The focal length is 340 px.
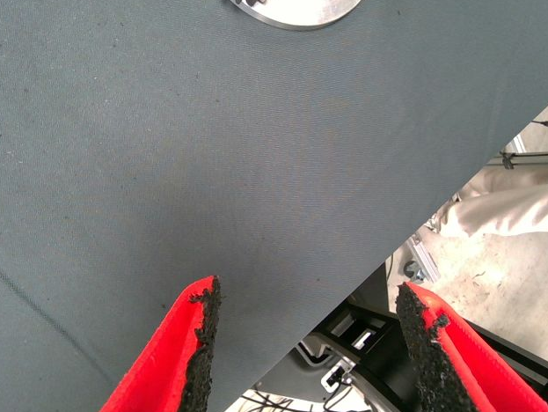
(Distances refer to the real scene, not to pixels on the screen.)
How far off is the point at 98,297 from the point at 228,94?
0.142 metres

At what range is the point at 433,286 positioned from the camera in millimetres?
1323

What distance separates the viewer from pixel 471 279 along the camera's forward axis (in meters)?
1.400

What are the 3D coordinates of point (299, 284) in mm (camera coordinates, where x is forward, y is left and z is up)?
(242, -18, -56)

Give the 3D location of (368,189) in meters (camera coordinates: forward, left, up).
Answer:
(0.257, -0.072, 0.012)

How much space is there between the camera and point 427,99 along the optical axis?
27.1 centimetres

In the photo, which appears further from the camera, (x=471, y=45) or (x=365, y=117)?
(x=471, y=45)

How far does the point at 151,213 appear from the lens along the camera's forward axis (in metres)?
0.201

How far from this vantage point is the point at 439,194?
282mm

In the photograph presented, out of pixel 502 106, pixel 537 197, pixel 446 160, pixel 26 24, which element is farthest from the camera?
pixel 537 197

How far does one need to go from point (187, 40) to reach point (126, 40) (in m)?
0.034

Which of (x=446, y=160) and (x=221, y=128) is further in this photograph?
(x=446, y=160)

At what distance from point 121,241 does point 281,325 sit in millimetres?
121

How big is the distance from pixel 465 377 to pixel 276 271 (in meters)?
0.177

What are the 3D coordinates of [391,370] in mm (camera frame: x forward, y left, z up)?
(472, -165, -230)

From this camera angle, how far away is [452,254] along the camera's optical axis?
1347 mm

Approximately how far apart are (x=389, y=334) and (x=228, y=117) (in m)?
0.446

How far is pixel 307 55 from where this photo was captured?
0.756ft

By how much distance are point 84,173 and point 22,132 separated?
0.034 meters

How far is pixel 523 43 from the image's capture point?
0.307 meters

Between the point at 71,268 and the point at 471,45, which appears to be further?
the point at 471,45

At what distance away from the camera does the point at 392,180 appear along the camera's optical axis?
0.264 metres

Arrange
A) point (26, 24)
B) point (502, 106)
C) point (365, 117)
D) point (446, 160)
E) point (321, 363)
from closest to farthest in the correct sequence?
point (26, 24) → point (365, 117) → point (446, 160) → point (502, 106) → point (321, 363)
